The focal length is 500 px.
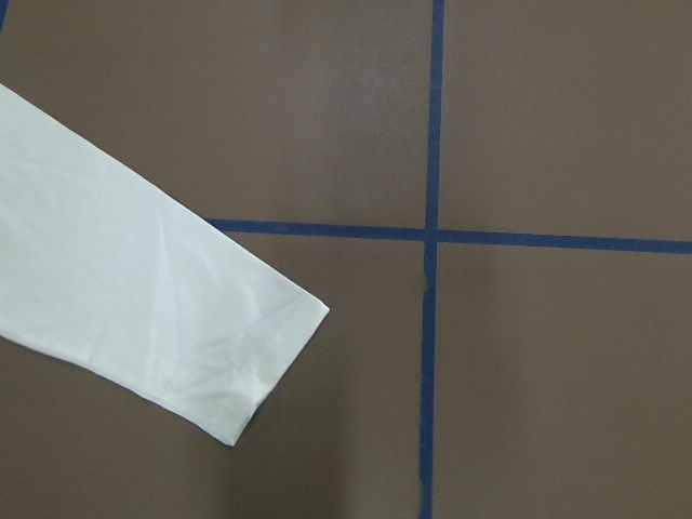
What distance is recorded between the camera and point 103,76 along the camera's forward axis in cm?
43.8

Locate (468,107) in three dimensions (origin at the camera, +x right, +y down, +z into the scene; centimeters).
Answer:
(10.2, -12.6, 42.0)

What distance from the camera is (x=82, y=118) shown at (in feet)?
1.413

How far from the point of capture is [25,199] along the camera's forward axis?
0.417 m

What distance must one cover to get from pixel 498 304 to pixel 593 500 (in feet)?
0.497

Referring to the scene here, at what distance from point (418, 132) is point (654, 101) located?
198 millimetres

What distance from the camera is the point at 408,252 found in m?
0.396

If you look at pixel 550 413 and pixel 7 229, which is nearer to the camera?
pixel 550 413

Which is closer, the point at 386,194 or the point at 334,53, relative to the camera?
the point at 386,194

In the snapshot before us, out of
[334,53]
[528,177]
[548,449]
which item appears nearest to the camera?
[548,449]

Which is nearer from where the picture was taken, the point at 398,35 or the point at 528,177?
the point at 528,177

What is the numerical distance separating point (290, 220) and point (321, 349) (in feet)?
0.351

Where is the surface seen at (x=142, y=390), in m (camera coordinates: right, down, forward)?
(-0.156, 0.101, 0.381)

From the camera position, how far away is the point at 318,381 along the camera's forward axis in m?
0.378

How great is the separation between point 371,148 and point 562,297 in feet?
0.630

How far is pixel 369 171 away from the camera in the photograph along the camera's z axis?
0.411 m

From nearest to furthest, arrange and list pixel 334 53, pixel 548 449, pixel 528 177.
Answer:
pixel 548 449 < pixel 528 177 < pixel 334 53

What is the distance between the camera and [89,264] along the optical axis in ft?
1.322

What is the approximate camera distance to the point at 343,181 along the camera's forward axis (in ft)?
1.345

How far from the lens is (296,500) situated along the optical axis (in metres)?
0.362

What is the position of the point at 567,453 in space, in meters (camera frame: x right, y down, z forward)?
(0.159, 0.142, 0.362)

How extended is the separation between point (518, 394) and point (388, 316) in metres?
0.111

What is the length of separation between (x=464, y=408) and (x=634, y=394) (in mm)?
126
